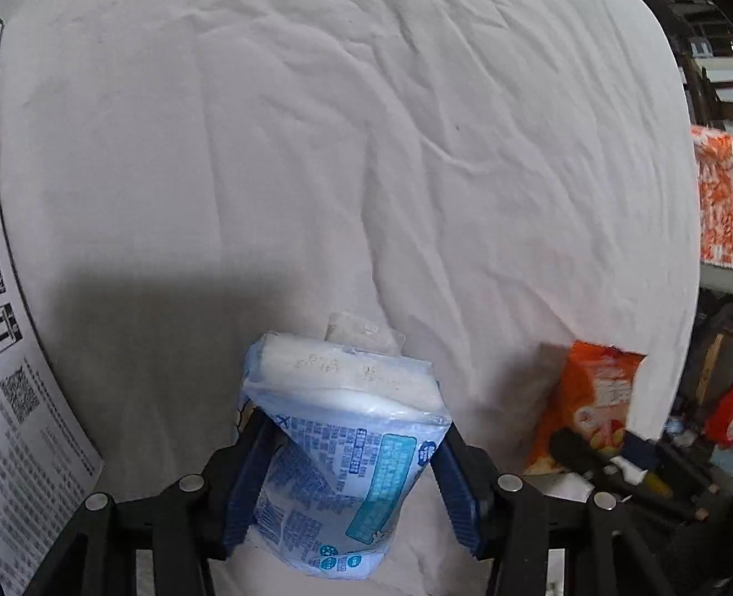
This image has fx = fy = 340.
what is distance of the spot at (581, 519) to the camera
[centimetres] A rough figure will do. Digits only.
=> 6
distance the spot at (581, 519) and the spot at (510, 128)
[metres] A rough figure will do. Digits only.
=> 0.13
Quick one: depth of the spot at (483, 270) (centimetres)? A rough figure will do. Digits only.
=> 12
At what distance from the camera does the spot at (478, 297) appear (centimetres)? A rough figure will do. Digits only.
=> 13
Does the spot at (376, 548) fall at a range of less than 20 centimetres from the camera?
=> Yes
